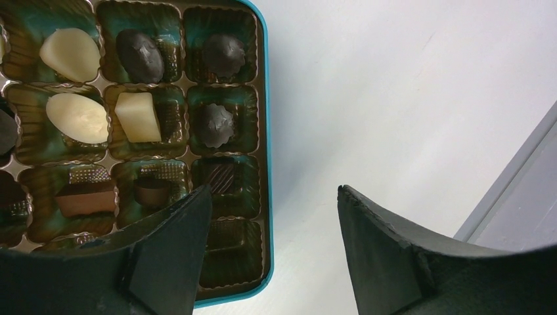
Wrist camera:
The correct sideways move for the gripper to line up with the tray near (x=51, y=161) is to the left.
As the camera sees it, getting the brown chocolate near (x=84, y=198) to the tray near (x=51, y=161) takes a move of 1.6 cm to the left, 2.3 cm up and 0.5 cm back.
